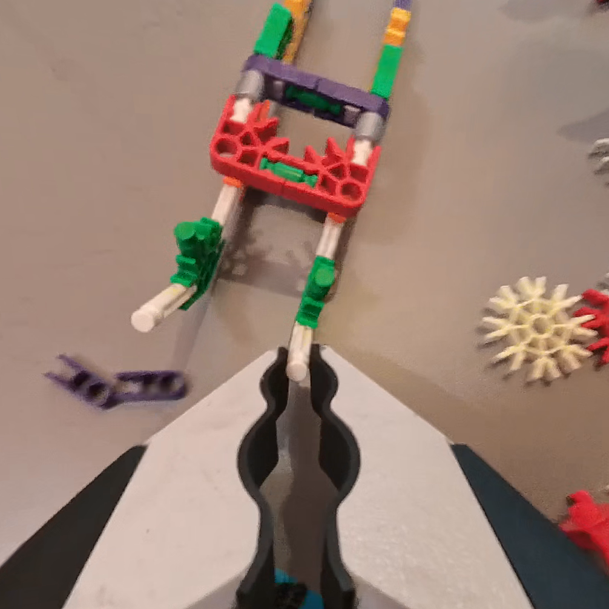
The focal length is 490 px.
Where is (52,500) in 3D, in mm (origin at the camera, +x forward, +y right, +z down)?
(151, -83, 65)

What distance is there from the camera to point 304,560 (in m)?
0.14

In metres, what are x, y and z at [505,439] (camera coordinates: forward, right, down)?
(0.163, 0.070, 0.048)

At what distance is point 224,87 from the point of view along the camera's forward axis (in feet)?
0.71

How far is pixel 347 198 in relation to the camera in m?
0.16

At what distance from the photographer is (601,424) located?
0.17 m

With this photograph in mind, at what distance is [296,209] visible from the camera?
0.645ft

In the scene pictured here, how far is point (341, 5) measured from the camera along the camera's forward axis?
0.23 metres

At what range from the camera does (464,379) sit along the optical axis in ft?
0.56

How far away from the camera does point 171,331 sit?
0.18 m

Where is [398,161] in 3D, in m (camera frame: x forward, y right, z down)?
(0.206, 0.037, -0.053)

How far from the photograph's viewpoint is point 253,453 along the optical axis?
0.09 meters
